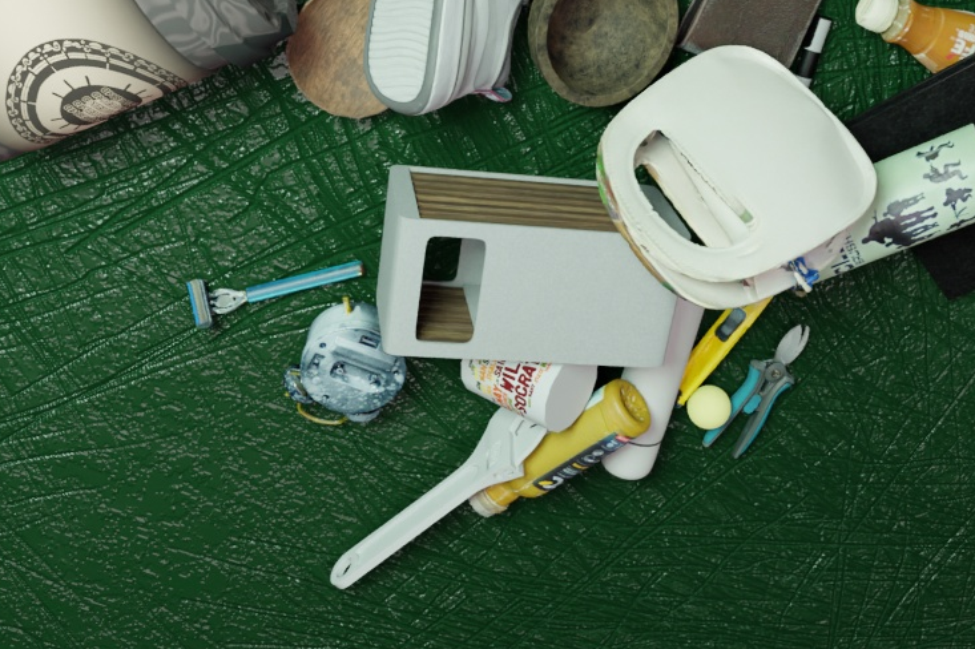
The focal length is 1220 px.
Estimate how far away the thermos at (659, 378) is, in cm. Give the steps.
Opposite edges: (678, 299), (619, 478)
Real size parallel to the image plane ≈ 16.8 cm
Apparent size = sqrt((678 - 619)^2 + (478 - 299)^2) = 188 px
Distance from the camera = focal length * real size / apparent size = 1220 * 16.8 / 188 = 109.0 cm
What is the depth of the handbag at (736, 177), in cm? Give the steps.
Opposite edges: (629, 102), (798, 281)
Real size parallel to the image plane ≈ 19.0 cm
Apparent size = sqrt((798 - 629)^2 + (281 - 102)^2) = 246 px
Distance from the camera = focal length * real size / apparent size = 1220 * 19.0 / 246 = 94.2 cm
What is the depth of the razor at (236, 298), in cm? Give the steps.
Opposite edges: (188, 294), (364, 273)
Real size parallel to the image plane ≈ 14.7 cm
Apparent size = sqrt((364 - 188)^2 + (294 - 273)^2) = 177 px
Distance from the camera = focal length * real size / apparent size = 1220 * 14.7 / 177 = 101.3 cm
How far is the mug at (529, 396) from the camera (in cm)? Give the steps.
Opposite edges: (460, 376), (595, 383)
Real size parallel to the image plane ≈ 11.6 cm
Apparent size = sqrt((595 - 460)^2 + (383 - 376)^2) = 135 px
Distance from the camera = focal length * real size / apparent size = 1220 * 11.6 / 135 = 104.8 cm
